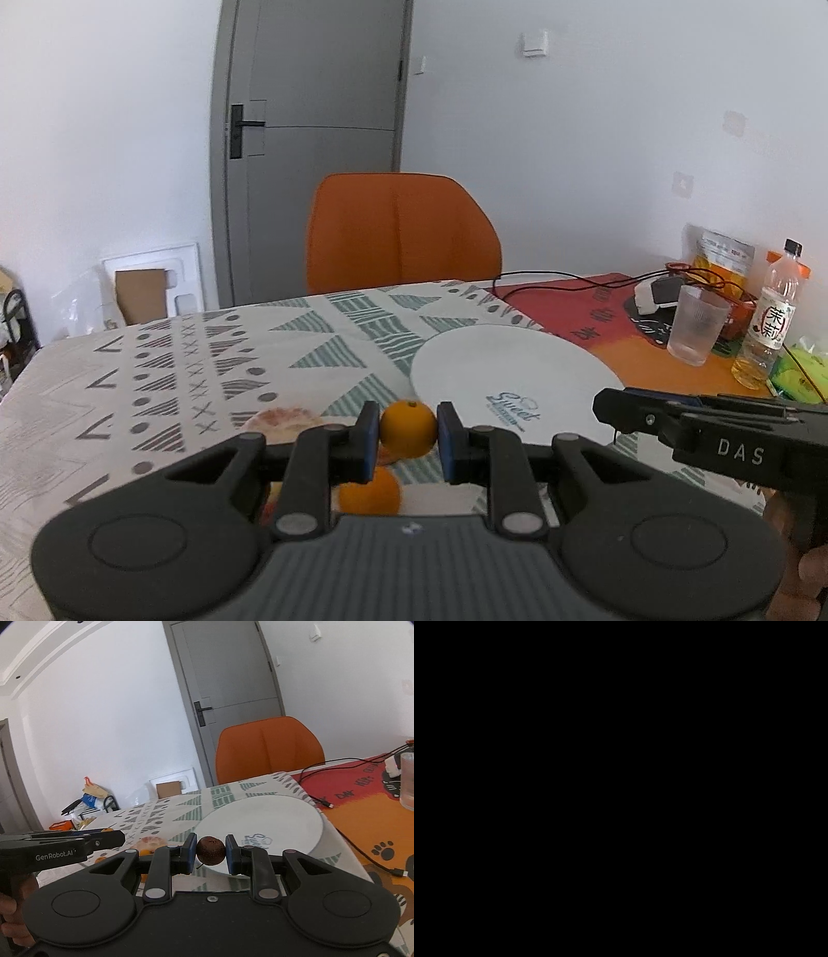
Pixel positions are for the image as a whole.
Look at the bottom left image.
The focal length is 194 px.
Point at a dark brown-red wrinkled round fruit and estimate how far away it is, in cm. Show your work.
Pixel: (210, 850)
Opposite edges: (210, 836), (210, 866)
Size in the image = 866 - 836 = 30 px
Actual size ≈ 1.9 cm
Depth = focal length × actual size / size in the image = 194 × 1.9 / 30 = 12.3 cm
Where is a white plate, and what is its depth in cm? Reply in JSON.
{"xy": [272, 820], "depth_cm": 33.1}
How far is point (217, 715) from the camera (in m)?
1.629
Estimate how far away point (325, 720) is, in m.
0.979
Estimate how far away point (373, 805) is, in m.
0.291
